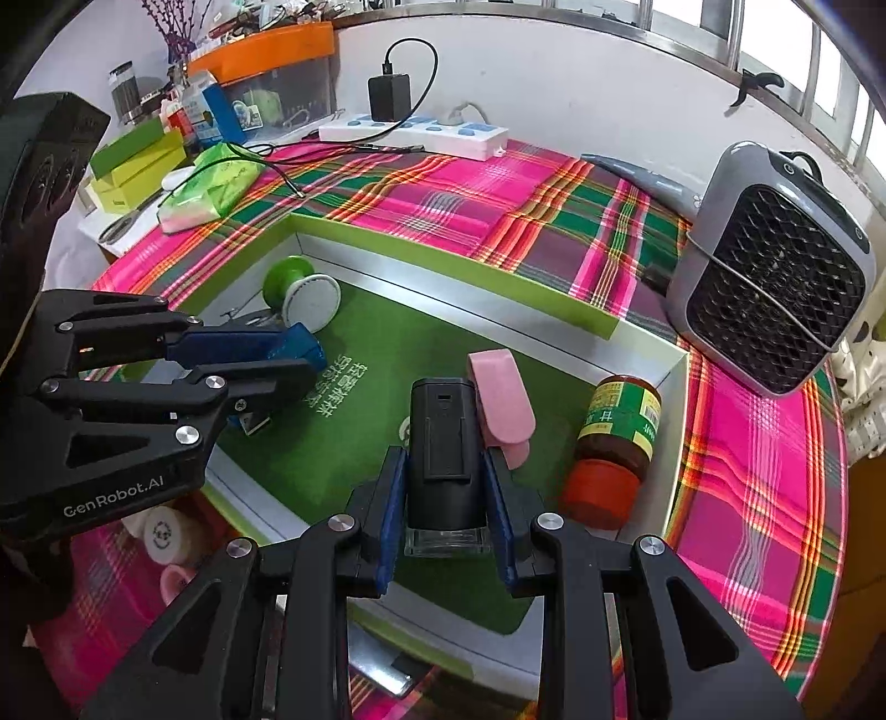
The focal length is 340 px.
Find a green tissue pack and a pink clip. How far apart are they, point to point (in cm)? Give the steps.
Green tissue pack: at (210, 185), depth ≈ 24.5 cm
Pink clip: at (501, 404), depth ≈ 12.0 cm
Offset in the image plane ≈ 32.1 cm
Depth offset = 24.5 − 12.0 = 12.5 cm
Distance = √(offset in the image plane² + depth offset²) = √(32.1² + 12.5²) = 34.4 cm
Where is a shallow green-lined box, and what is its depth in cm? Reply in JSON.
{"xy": [443, 260], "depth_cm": 15.9}
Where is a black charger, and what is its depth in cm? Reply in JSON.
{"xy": [390, 99], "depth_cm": 31.2}
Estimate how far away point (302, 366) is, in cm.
12.7
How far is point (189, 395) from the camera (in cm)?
8.5
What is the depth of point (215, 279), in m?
0.16
